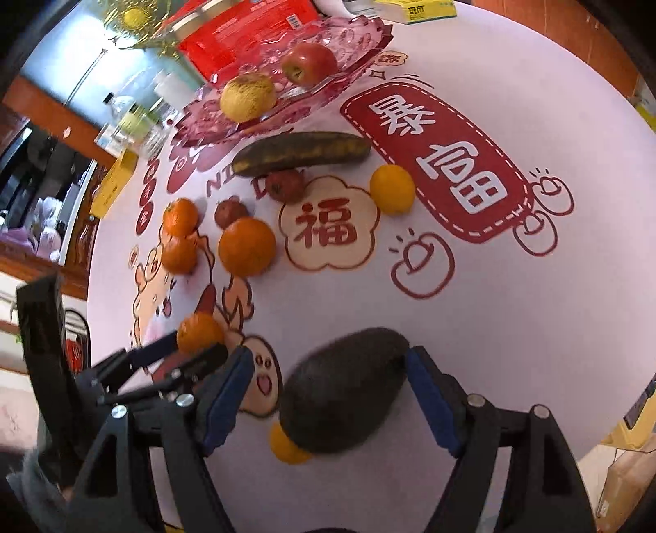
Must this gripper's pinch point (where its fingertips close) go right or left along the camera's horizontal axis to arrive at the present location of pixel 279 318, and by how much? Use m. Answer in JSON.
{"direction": "left", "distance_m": 0.037}

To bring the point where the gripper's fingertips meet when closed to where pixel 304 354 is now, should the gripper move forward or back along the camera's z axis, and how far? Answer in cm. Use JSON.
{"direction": "forward", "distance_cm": 3.9}

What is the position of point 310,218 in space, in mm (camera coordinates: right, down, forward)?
(-15, -51, 194)

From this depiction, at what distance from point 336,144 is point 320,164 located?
0.020m

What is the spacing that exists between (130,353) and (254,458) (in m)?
0.137

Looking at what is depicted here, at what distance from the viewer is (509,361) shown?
0.392 ft

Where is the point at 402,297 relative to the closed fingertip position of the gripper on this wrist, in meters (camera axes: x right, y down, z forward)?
(0.045, -0.027, 0.025)

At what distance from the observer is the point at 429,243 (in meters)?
0.156

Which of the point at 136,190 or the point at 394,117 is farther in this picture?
the point at 136,190

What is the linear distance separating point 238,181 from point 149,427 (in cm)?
24.6

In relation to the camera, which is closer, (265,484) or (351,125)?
(265,484)

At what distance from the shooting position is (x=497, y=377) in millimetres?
120

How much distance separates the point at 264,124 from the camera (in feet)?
0.533

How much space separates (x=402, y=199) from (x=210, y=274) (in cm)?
18.0

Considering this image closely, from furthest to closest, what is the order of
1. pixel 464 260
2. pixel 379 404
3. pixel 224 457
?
1. pixel 224 457
2. pixel 464 260
3. pixel 379 404

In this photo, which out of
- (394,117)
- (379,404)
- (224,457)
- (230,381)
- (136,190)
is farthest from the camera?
(136,190)

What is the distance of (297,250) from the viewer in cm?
19.0

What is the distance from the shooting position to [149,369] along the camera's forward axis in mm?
226

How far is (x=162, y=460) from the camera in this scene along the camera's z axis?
18.6 centimetres

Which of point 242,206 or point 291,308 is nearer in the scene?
point 291,308

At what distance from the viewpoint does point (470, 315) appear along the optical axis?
5.36 inches

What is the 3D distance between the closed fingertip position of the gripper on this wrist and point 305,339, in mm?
44

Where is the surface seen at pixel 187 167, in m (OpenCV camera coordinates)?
(-0.209, -0.170, 0.301)

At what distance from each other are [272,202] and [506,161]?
0.206 meters

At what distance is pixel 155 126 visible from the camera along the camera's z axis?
359 mm

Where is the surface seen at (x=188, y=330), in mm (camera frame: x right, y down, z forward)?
(-109, 37, 171)

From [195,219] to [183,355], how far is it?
142 mm
